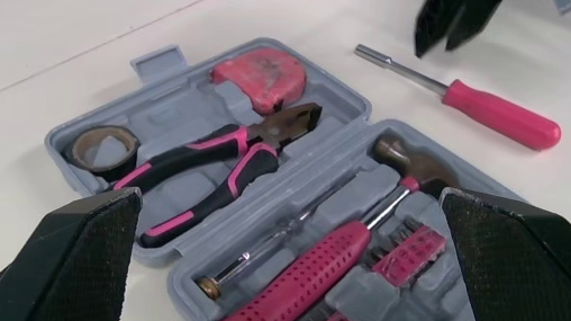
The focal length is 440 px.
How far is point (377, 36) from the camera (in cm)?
41.8
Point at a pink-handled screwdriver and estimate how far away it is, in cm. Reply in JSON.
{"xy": [524, 126], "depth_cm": 32.8}
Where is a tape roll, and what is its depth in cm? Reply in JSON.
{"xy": [91, 141], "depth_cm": 28.8}
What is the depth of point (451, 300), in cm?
22.6
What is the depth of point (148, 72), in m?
0.321
